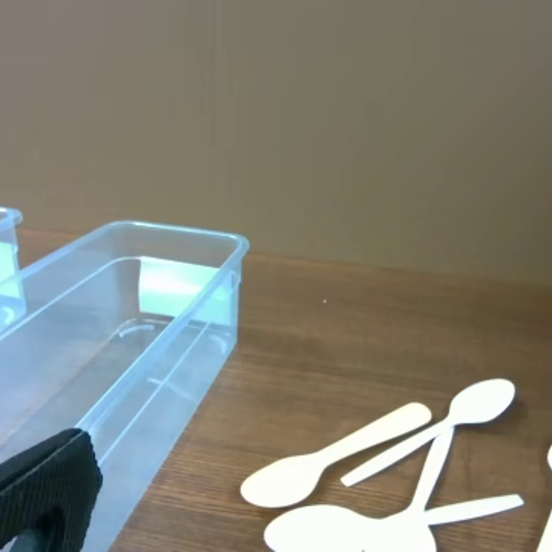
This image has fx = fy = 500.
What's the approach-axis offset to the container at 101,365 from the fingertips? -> 27.1 cm
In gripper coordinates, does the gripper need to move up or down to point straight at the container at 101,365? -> down
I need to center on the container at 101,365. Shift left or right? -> left
